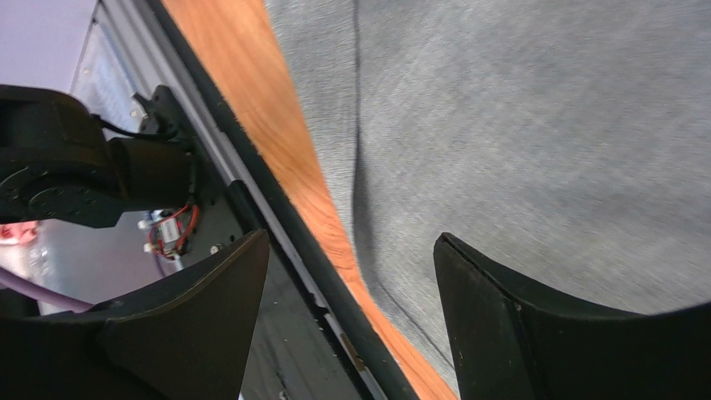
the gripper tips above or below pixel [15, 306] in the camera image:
above
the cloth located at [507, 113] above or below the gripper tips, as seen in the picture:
above
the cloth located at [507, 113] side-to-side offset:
78 mm right
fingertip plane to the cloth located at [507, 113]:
64 mm
